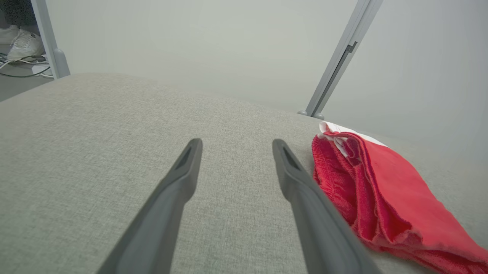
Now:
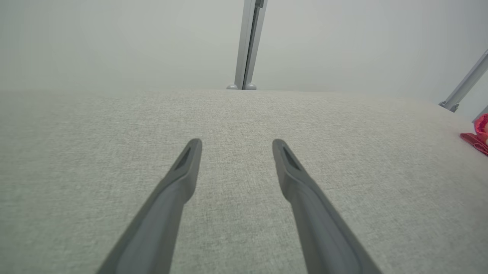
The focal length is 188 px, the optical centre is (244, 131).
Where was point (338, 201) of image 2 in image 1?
hidden
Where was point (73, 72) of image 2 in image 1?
[185, 72]
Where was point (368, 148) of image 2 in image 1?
[434, 197]
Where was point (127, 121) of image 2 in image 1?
[255, 126]
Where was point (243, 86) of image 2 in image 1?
[312, 114]
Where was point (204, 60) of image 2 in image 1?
[287, 86]
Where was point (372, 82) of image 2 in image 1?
[441, 140]
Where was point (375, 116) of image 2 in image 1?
[443, 174]
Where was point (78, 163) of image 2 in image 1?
[234, 146]
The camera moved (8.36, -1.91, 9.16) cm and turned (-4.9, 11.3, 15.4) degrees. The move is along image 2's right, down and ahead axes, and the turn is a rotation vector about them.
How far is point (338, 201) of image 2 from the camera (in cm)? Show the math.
Match in image 1: hidden, so can't triangulate
Depth ≈ 15.8 cm
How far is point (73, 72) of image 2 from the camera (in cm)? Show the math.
Match in image 1: (185, 72)
Lens distortion: too large to triangulate
Depth ≈ 49.0 cm
